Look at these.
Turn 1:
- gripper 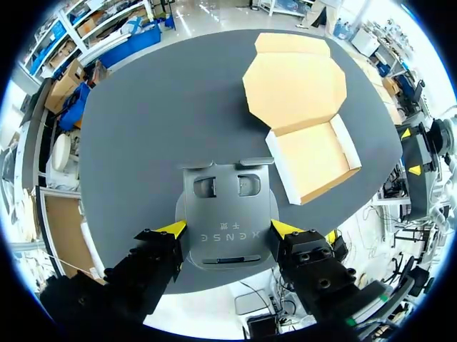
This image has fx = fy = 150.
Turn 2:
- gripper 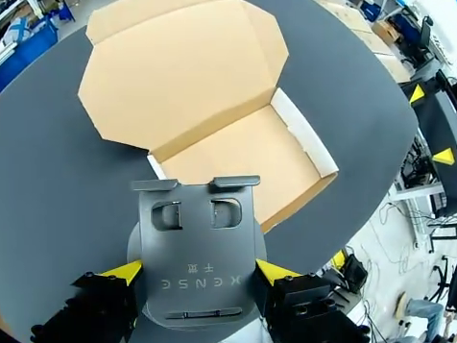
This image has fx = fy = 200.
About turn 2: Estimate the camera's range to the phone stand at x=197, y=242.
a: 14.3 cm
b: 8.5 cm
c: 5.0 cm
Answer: b
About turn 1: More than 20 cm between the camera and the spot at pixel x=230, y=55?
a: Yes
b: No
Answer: a
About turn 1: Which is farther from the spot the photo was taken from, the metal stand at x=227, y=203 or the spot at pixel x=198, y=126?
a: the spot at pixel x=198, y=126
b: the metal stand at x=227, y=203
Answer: a
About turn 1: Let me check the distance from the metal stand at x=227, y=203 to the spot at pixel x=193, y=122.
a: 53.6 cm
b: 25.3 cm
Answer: b
